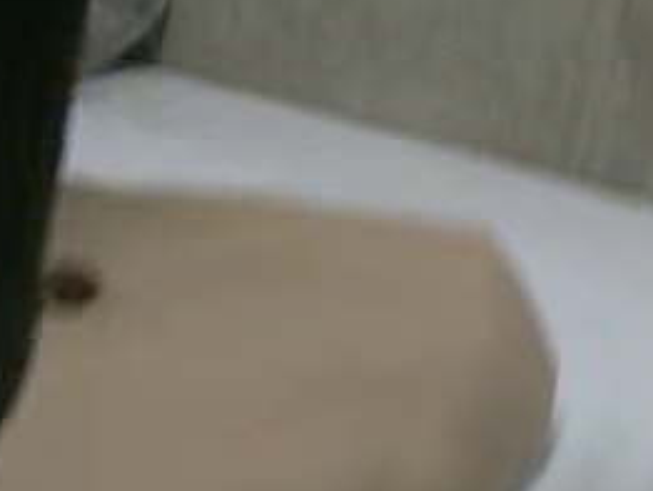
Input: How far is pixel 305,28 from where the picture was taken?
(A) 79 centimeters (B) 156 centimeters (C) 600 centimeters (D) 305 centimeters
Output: A
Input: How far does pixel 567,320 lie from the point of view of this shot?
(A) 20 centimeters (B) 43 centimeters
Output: B
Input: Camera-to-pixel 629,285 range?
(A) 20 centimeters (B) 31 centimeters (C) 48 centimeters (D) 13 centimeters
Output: C
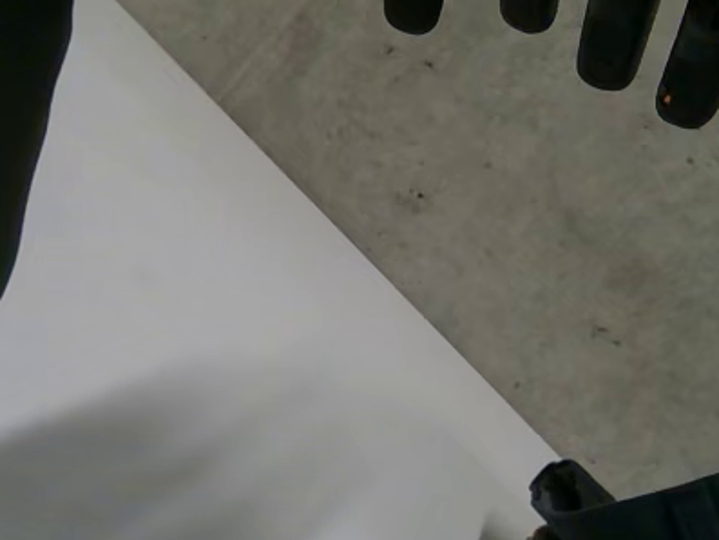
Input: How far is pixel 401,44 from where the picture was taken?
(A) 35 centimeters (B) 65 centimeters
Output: B
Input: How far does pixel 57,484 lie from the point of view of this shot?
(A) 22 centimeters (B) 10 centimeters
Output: A
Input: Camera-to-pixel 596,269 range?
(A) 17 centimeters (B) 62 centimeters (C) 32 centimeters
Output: B
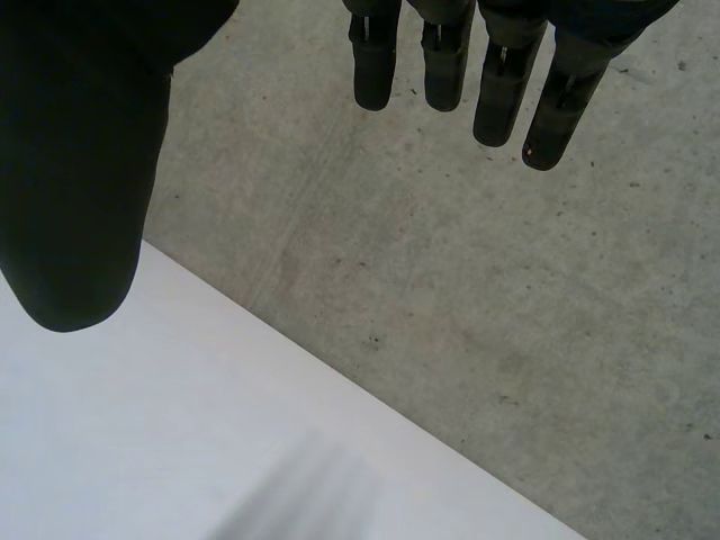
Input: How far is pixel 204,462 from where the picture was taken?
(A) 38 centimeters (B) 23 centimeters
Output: A
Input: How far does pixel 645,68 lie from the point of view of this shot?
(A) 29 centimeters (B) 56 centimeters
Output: B
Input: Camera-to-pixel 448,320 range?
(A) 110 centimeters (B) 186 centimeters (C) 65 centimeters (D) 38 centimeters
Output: C
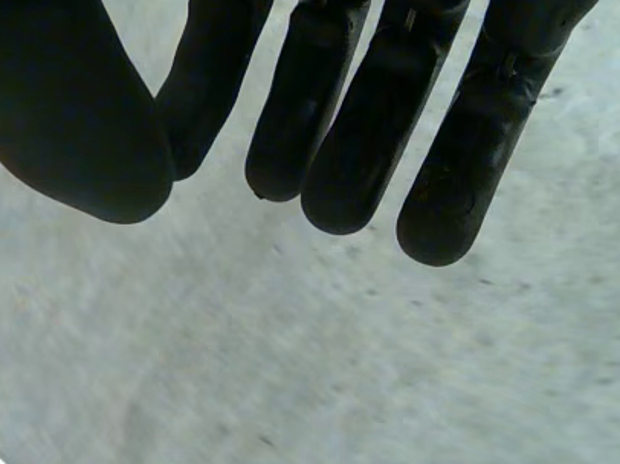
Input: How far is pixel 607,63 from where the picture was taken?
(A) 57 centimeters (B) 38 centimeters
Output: A
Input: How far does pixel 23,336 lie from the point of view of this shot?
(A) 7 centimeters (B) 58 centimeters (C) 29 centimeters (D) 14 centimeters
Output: B
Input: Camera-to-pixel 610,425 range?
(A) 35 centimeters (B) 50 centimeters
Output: B
